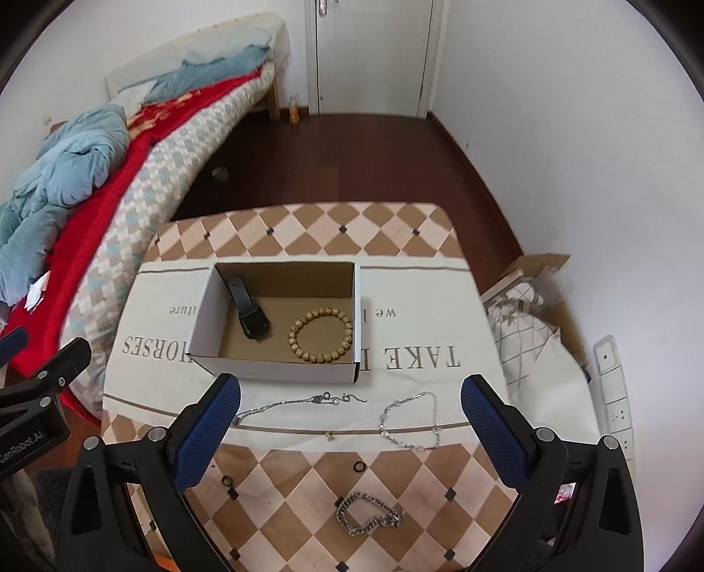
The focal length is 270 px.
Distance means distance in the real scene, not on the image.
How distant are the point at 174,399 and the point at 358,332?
25.2 centimetres

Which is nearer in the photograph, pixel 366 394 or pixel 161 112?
pixel 366 394

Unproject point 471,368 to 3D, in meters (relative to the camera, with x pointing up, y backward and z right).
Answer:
(-0.089, -0.313, 0.155)

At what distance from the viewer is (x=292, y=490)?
23.4 cm

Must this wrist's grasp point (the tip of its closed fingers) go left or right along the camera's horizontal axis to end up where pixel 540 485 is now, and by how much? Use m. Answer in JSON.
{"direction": "right", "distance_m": 0.047}

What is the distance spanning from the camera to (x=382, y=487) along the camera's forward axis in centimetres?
24.0

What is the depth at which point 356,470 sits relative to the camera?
248 millimetres

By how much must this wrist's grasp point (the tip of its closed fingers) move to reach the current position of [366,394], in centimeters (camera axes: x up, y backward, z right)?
(-7.2, -16.8, 1.8)

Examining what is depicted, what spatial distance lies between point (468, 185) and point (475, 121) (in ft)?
1.276

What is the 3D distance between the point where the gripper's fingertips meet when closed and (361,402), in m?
0.182

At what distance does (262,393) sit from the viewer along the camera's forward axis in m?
0.292

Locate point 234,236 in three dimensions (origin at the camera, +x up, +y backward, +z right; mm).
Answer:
(105, -422, -196)

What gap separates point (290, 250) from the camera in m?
0.407

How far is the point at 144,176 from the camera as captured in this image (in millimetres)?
514

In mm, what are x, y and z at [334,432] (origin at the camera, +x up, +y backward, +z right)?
(-146, -272, -17)

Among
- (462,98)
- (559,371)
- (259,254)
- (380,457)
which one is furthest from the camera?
(462,98)

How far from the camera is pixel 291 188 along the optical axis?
3.973 feet

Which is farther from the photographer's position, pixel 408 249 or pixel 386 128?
pixel 386 128

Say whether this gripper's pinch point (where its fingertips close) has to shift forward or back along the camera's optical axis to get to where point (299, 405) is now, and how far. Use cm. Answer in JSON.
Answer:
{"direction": "forward", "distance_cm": 15.8}

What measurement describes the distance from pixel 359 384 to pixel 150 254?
0.441 m

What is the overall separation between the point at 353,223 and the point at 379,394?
0.902ft

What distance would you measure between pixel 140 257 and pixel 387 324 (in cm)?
52.3

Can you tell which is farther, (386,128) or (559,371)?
(386,128)

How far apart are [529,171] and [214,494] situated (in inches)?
49.59

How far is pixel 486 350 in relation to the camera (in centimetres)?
32.7

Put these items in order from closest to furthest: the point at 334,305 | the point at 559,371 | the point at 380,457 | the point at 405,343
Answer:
the point at 380,457 → the point at 405,343 → the point at 334,305 → the point at 559,371

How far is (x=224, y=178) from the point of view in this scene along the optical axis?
1253mm
